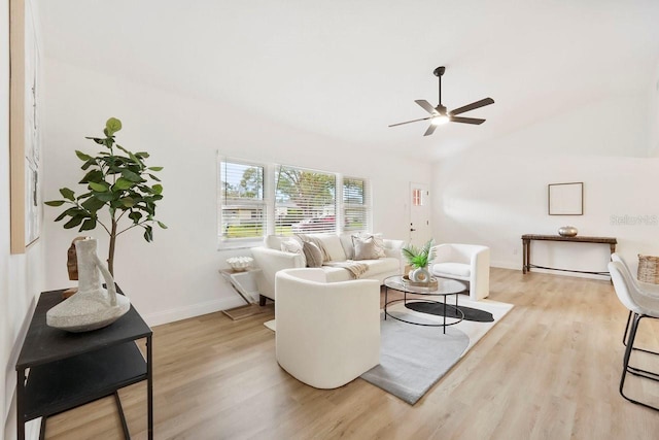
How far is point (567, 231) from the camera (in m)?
5.332
